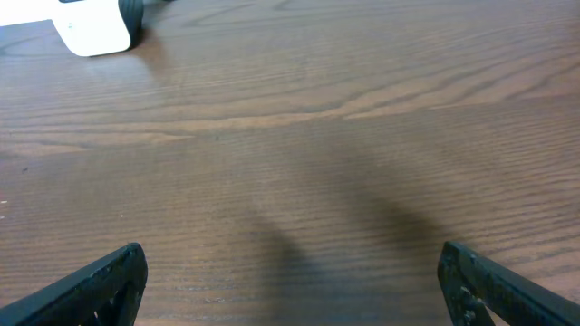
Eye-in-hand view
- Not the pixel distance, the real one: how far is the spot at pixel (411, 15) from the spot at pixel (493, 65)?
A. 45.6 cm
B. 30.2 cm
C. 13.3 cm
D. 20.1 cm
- C
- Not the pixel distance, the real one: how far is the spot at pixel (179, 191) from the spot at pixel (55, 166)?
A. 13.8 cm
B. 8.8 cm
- A
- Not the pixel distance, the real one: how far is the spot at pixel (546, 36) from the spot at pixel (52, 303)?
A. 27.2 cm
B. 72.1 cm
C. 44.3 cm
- C
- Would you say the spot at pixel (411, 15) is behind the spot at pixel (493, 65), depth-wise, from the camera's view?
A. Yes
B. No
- A
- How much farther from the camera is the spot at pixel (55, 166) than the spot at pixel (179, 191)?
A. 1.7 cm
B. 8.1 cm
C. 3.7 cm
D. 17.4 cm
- C
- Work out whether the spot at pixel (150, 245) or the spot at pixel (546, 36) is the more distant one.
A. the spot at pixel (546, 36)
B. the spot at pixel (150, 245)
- A
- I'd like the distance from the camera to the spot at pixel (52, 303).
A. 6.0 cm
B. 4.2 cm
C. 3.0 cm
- A
